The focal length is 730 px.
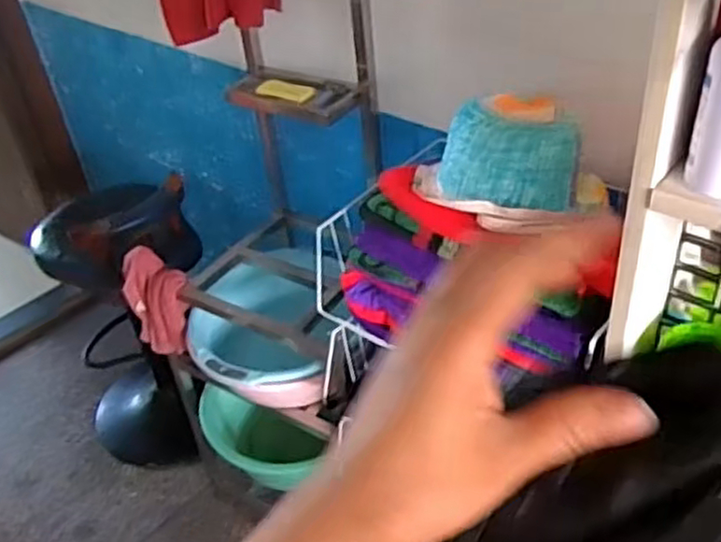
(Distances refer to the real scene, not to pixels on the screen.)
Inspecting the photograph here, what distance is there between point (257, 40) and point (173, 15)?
0.156m

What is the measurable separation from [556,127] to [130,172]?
1.330 m

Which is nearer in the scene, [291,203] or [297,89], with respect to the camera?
[297,89]

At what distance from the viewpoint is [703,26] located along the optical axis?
0.558 m

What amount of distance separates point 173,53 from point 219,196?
368 mm

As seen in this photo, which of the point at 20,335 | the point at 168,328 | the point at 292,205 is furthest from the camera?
the point at 20,335

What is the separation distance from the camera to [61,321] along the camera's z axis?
219.4 cm

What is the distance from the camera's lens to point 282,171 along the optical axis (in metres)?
1.391

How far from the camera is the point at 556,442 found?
0.248 meters

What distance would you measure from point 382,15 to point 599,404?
3.064 feet

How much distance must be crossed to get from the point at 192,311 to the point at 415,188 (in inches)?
22.78

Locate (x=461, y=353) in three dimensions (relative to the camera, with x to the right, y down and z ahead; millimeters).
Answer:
(35, 28, 252)

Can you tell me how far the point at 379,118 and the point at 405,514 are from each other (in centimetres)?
94.9

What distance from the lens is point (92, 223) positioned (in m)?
1.367

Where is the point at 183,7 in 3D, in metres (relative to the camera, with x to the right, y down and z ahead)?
(-0.285, -0.424, 1.180)

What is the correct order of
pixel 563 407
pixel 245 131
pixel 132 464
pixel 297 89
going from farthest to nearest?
pixel 132 464
pixel 245 131
pixel 297 89
pixel 563 407

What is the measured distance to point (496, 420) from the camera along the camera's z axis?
0.819ft

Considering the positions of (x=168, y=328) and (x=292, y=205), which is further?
(x=292, y=205)

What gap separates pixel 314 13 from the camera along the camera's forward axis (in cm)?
117.8

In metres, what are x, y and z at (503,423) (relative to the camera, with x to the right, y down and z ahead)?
(0.049, 0.052, 0.250)

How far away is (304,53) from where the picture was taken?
1.214 meters

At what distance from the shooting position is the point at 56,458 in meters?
1.883

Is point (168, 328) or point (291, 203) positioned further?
point (291, 203)
